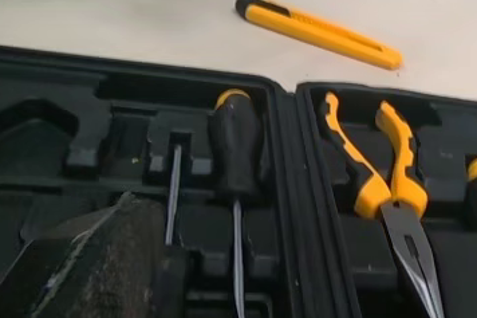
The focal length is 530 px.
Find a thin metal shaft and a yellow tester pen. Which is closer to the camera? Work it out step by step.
Thin metal shaft: pixel (237, 207), depth ≈ 23.0 cm
Yellow tester pen: pixel (264, 12), depth ≈ 43.0 cm
Comparison: 23.0 < 43.0
Closer: thin metal shaft
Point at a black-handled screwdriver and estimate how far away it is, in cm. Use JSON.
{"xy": [235, 122], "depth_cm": 26.7}
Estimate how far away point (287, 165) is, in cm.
24.7
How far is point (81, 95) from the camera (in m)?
0.272
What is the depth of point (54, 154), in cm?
24.8
